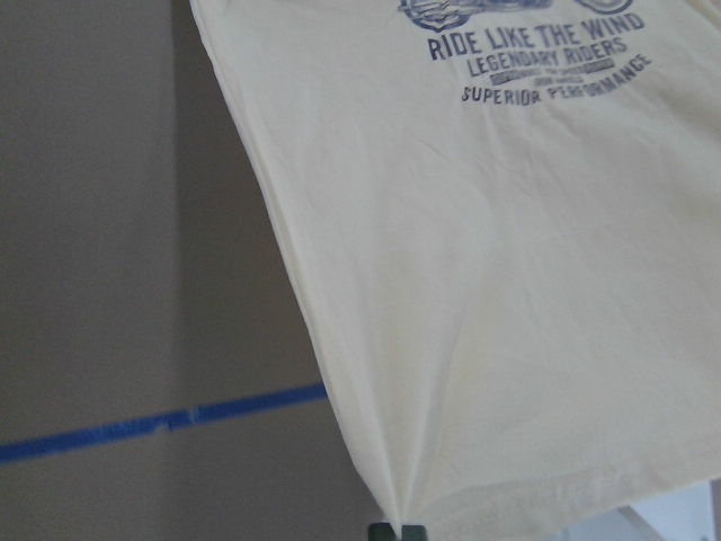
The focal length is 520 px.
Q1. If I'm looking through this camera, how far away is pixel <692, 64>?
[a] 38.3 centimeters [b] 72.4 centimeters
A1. [a]

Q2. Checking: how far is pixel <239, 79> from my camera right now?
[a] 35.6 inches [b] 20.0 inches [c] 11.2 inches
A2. [c]

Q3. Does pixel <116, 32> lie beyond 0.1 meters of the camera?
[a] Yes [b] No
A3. [a]

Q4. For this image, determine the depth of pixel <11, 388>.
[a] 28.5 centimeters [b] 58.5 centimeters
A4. [a]

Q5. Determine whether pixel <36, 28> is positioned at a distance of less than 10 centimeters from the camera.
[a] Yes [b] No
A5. [b]

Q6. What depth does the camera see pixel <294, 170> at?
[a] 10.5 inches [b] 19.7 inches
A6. [a]

